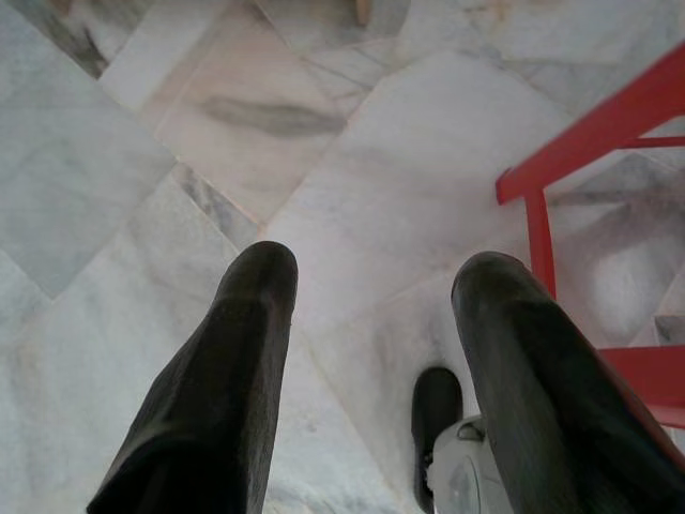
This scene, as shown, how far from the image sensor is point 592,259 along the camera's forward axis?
0.653 m

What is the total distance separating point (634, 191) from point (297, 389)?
595 millimetres

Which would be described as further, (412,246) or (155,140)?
(155,140)

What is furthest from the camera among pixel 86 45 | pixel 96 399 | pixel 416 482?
pixel 86 45

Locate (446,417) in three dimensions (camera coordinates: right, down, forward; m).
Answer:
(0.136, 0.215, 0.589)

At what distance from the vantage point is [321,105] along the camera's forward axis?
0.735 metres

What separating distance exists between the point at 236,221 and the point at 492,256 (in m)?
0.659

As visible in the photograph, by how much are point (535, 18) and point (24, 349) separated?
40.32 inches

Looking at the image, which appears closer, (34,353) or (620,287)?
(620,287)

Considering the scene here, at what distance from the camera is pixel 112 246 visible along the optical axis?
742 millimetres

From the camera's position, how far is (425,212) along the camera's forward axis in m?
0.689

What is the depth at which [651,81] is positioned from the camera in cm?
34.2

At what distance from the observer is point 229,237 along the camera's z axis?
0.717 metres

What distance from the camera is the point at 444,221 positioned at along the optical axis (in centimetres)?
68.3

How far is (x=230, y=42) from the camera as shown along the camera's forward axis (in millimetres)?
775

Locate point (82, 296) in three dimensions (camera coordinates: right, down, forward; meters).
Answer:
(-0.445, 0.065, 0.735)

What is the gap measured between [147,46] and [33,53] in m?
0.240

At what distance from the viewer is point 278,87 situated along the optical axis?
74.9cm

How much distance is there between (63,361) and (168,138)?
41.4 cm

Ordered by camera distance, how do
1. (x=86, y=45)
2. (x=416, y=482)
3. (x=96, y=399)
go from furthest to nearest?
(x=86, y=45)
(x=96, y=399)
(x=416, y=482)

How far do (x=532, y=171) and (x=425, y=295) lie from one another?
9.10 inches

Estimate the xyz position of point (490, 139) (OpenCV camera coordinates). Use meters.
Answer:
(0.232, -0.189, 0.699)

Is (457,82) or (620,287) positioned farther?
(457,82)
